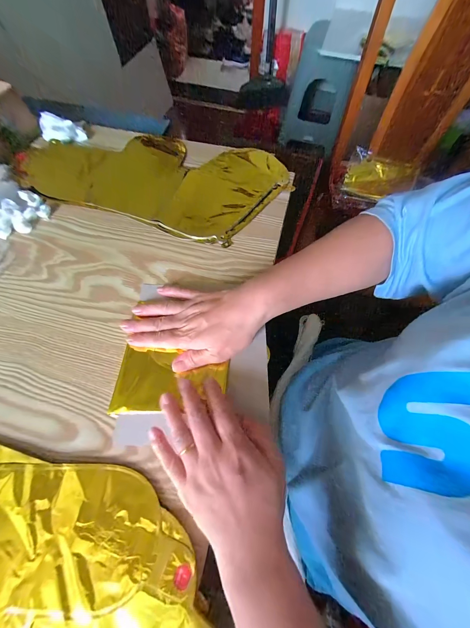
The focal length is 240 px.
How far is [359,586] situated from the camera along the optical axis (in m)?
0.193

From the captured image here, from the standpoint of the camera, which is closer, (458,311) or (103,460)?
(458,311)

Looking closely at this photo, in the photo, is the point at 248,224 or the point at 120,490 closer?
the point at 120,490

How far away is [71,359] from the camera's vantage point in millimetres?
293

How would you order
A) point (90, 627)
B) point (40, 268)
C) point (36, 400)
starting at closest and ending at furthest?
point (90, 627), point (36, 400), point (40, 268)

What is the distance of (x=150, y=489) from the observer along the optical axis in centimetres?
23.7

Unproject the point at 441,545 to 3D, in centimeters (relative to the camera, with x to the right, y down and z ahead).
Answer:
(11.2, 12.5, 13.0)

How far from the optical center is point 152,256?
0.352 m

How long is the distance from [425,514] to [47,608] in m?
0.305

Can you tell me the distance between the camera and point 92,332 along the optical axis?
30.6 centimetres

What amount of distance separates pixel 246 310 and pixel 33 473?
0.269 meters

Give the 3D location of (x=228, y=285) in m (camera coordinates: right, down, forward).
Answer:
(-0.009, -0.039, 0.328)

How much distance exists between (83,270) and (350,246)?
1.146ft

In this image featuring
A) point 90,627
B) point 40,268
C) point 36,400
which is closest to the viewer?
point 90,627

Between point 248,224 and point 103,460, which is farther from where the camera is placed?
point 248,224

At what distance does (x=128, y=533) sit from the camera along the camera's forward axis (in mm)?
220

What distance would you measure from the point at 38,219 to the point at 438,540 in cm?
55.5

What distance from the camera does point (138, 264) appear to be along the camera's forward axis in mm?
347

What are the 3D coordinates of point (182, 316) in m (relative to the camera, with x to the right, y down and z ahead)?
(-0.062, 0.003, 0.284)

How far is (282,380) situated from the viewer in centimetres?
43.2

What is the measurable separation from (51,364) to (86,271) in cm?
13.1

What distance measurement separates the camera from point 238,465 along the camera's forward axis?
202mm

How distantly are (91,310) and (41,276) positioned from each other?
98 mm
